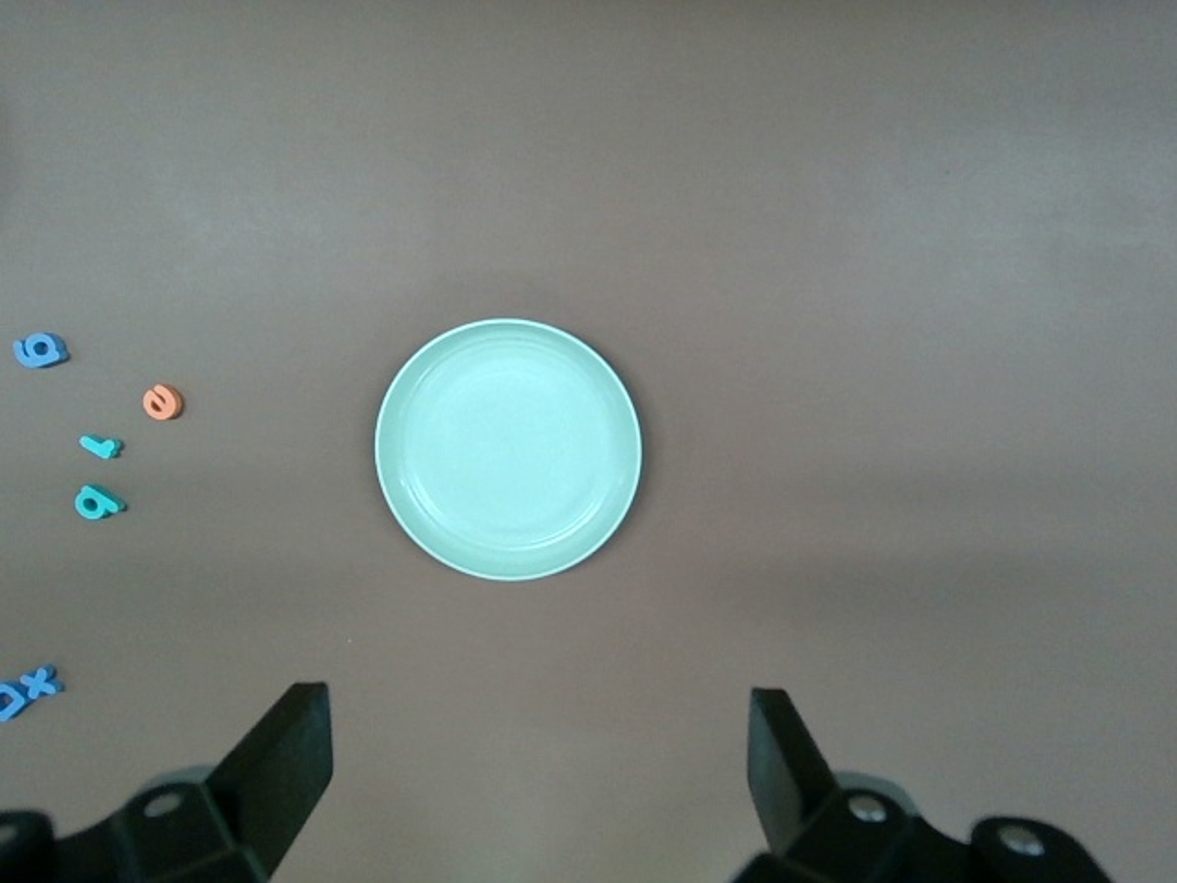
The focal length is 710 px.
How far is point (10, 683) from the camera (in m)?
0.60
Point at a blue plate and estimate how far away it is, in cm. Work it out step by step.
Location: (508, 436)
Endpoints: (376, 449), (640, 449)
Span in pixels = 640 - 376 = 264 px
True span ≈ 19.9 cm
Depth = focal length * true span / span in pixels = 710 * 19.9 / 264 = 53.5 cm
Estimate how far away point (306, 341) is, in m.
0.54
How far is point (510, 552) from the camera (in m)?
0.56
